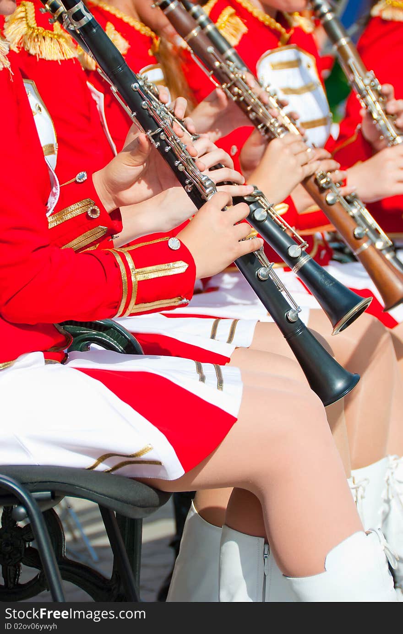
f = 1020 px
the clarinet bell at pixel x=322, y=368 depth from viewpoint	129.3 centimetres
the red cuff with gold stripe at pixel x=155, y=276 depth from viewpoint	120.8 centimetres
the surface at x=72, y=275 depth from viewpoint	115.8 centimetres
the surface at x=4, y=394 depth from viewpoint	112.4 centimetres
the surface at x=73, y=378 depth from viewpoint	115.1 centimetres
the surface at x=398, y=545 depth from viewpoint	137.4 centimetres
